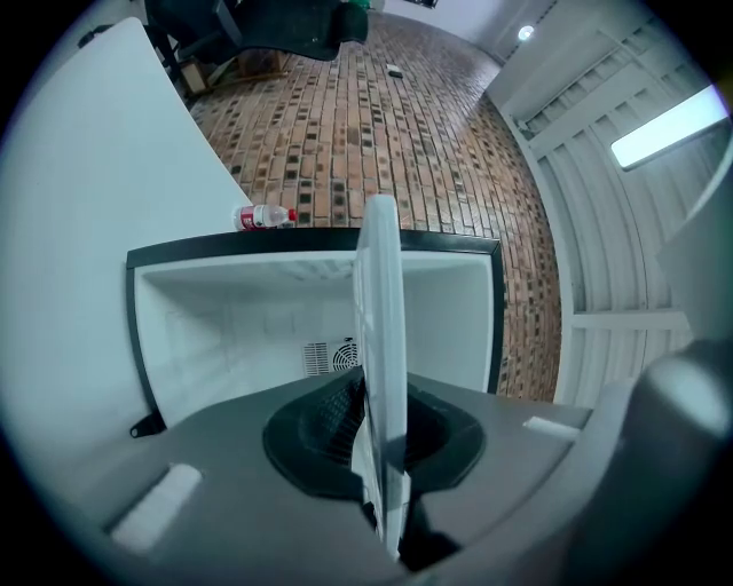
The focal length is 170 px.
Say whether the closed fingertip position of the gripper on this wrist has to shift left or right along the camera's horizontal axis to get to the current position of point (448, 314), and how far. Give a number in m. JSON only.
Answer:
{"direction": "right", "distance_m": 0.109}

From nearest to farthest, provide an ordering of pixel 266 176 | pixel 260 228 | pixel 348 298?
pixel 348 298 → pixel 260 228 → pixel 266 176

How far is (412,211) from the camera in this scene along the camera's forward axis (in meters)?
0.607

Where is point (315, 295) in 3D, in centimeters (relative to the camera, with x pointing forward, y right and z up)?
(32.9, -10.2, -1.3)

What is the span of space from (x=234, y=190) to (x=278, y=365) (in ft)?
1.494

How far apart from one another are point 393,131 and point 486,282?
854 millimetres

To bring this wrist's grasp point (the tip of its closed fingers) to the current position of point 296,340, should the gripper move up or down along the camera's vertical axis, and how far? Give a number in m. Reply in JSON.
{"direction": "down", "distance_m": 0.050}

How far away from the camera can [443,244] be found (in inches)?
6.27

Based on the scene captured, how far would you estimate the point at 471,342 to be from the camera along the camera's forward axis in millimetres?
200

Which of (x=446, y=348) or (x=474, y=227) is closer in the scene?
(x=446, y=348)

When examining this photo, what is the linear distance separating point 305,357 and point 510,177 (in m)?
1.369

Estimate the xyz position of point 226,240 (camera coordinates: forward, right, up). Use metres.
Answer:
(0.119, -0.119, 0.041)

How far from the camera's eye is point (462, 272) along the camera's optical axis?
8.02 inches

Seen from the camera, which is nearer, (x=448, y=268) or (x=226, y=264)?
(x=226, y=264)

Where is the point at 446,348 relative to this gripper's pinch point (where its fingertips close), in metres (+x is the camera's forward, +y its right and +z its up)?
(0.133, 0.112, -0.037)

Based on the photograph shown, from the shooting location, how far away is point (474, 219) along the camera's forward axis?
0.667 m

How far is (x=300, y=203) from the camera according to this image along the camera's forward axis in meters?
0.528

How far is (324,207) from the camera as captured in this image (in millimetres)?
543

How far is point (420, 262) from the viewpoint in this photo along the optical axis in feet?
0.558

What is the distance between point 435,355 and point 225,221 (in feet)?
1.803

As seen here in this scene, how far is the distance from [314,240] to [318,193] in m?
0.517

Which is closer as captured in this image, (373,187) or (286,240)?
(286,240)

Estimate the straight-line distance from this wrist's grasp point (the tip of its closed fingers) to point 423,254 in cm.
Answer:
10.7

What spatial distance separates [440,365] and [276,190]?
0.692 metres

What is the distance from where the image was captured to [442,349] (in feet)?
0.819

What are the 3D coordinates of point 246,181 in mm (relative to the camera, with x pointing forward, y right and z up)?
(493, -442, 396)

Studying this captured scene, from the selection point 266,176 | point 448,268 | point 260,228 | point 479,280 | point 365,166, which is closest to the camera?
point 479,280
